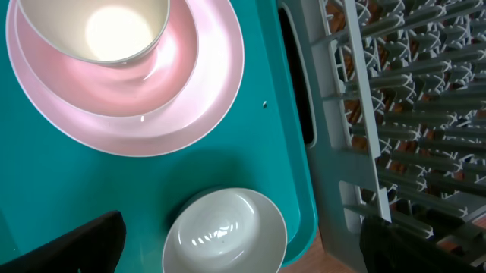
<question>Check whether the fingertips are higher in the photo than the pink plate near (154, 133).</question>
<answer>No.</answer>
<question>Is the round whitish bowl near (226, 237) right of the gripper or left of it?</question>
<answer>Left.</answer>
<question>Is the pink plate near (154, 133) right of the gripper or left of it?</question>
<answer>Left.</answer>
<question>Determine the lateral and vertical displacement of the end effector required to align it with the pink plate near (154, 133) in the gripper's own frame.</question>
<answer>Left 8.5 cm and down 2.8 cm.</answer>
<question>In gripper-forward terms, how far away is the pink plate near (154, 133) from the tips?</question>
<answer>About 14.2 cm.</answer>
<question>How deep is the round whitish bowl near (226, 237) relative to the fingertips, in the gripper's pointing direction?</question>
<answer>About 12.7 cm.</answer>
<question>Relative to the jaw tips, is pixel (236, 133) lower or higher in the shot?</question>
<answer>Higher.</answer>
